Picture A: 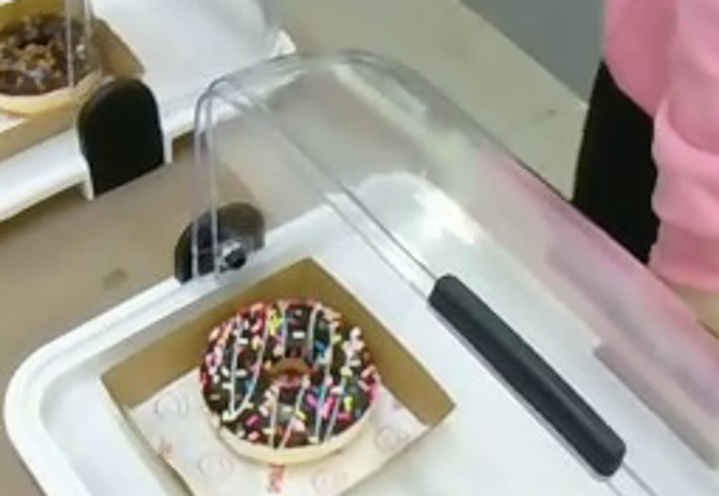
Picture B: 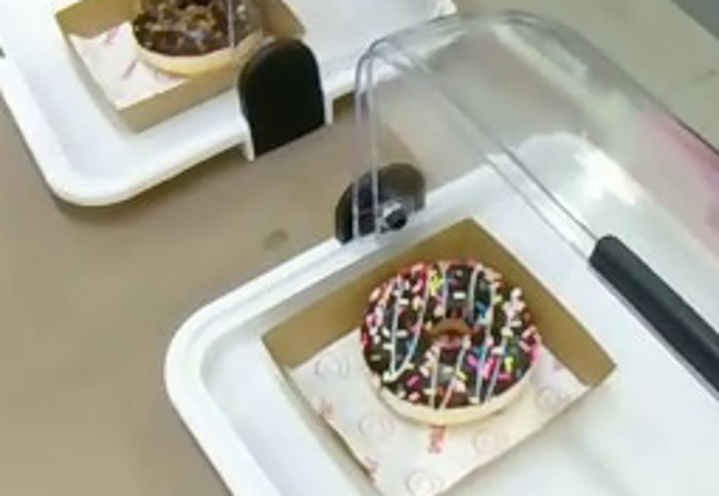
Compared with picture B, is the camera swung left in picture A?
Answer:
no
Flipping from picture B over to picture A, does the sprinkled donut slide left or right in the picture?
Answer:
left
